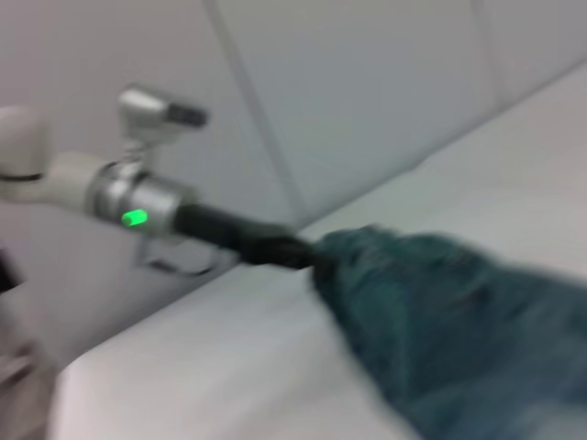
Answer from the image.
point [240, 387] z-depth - 549 mm
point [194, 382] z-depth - 597 mm
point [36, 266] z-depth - 782 mm
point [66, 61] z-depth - 734 mm
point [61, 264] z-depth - 793 mm
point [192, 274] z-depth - 862 mm
